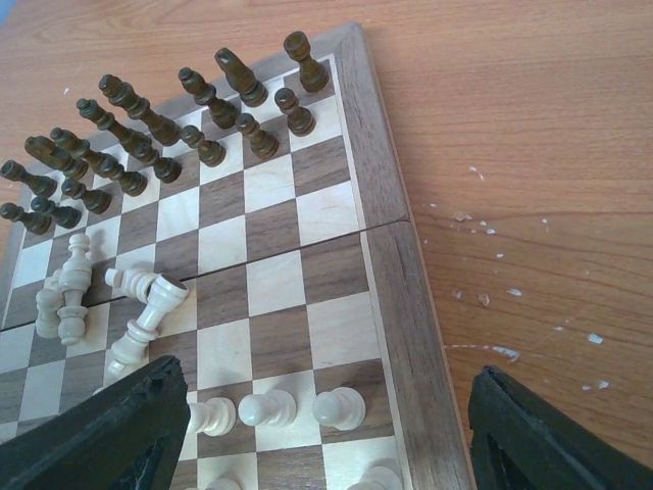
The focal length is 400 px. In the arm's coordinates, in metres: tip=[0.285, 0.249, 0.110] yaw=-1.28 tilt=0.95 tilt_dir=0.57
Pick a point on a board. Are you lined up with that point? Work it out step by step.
Board: pixel (293, 249)
Spot straight below the gripper: (400, 394)
Error right in the picture ≈ -0.048 m
Error up in the picture ≈ 0.070 m
Picture right, in the arm's axes = (cos(yaw), sin(yaw)) = (cos(-1.28), sin(-1.28)) = (0.287, -0.958)
Picture up, in the arm's axes = (-sin(yaw), cos(yaw)) = (0.958, 0.287)
Move = error right × picture right + error up × picture up = -0.048 × (0.287, -0.958) + 0.070 × (0.958, 0.287) = (0.053, 0.066) m
Target = tip + move = (0.285, 0.249) + (0.053, 0.066) = (0.338, 0.315) m
Length of the move = √(0.053² + 0.066²) = 0.085 m
Lined up (within 0.02 m)? 0.085 ≥ 0.02, so no
